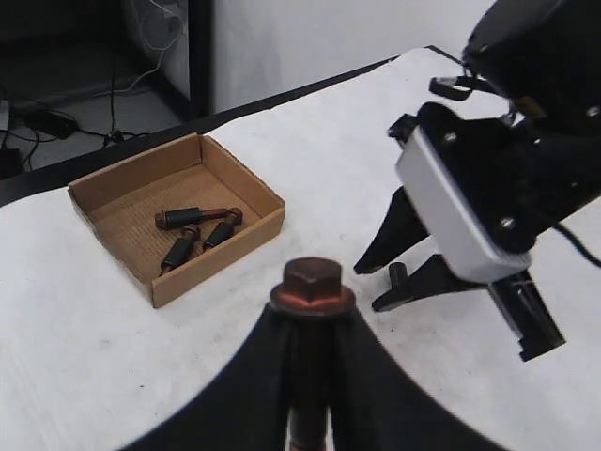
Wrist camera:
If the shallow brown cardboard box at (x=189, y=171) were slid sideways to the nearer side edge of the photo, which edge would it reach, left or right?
left
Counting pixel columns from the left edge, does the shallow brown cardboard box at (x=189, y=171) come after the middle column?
no
